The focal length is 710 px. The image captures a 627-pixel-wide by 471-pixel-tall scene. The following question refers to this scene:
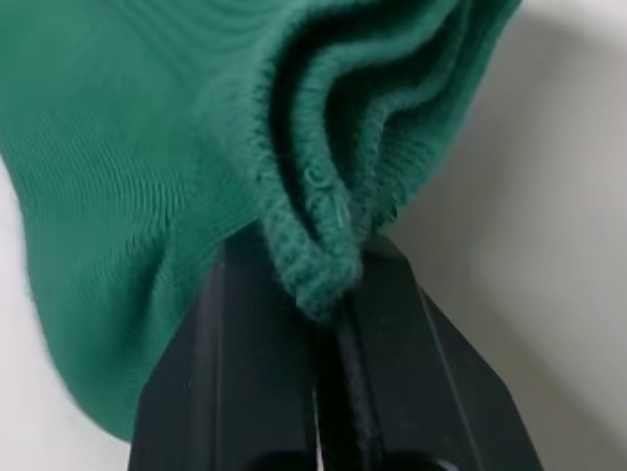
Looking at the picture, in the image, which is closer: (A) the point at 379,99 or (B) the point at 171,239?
(A) the point at 379,99

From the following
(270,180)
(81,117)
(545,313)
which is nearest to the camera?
(270,180)

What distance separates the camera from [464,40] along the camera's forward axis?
92 mm

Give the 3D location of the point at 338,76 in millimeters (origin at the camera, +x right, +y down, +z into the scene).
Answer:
(3, -18, 80)

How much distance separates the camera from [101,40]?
0.143 meters

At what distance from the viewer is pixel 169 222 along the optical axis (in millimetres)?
112

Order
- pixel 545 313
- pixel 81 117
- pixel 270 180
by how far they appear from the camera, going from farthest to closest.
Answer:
pixel 81 117 → pixel 545 313 → pixel 270 180

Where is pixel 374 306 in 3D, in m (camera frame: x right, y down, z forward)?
(0.006, 0.007, 0.071)

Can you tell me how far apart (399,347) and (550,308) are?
0.046m

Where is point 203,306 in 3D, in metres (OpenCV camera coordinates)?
(-0.011, 0.007, 0.070)

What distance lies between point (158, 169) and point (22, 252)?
5.1cm

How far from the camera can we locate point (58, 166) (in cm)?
13.7

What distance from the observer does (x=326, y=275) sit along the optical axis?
7.0 centimetres

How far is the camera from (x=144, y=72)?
0.438 ft

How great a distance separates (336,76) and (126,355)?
2.28 inches

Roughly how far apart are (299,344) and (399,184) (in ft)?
0.109

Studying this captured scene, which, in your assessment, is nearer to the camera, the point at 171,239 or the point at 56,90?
the point at 171,239

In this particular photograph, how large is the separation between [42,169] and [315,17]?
0.083 metres

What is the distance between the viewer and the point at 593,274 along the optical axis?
10.6 centimetres

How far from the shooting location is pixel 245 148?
3.05 inches

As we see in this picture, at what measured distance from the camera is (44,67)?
14.9cm

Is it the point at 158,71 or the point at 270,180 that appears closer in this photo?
the point at 270,180

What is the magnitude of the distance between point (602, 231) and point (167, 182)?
67 mm
